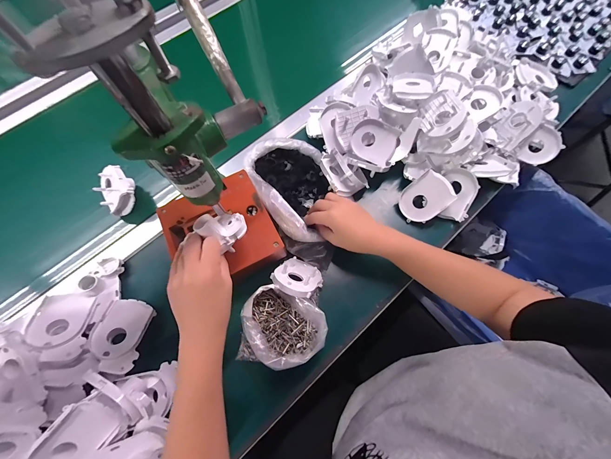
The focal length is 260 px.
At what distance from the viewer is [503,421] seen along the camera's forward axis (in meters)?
0.220

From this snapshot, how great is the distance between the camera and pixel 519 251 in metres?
0.797

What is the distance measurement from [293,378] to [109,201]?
0.433 meters

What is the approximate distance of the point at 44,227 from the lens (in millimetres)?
850

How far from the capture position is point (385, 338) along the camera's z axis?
1.941 feet

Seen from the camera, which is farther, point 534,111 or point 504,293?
point 534,111

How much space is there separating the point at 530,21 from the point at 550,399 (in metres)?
0.780

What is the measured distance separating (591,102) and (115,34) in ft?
4.266

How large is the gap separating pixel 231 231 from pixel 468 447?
32.5 cm

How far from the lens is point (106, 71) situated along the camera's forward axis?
6.26 inches

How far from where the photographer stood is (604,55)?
556 millimetres

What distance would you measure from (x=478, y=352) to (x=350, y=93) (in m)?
0.442

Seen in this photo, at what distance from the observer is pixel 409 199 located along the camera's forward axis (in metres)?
0.454

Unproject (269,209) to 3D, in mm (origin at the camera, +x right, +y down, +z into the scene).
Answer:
(-57, -32, 421)

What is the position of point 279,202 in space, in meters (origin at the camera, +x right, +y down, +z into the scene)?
(-0.041, -0.042, 0.419)

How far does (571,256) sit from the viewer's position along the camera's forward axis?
0.681 m

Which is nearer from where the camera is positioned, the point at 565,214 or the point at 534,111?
the point at 534,111

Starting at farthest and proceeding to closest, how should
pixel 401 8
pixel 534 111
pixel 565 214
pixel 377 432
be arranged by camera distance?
pixel 401 8
pixel 565 214
pixel 534 111
pixel 377 432

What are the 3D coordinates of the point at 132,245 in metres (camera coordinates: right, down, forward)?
(-0.313, 0.028, 0.478)

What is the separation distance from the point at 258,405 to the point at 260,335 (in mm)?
108

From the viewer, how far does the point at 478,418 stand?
0.775 ft

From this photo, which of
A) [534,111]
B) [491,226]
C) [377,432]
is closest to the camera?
[377,432]
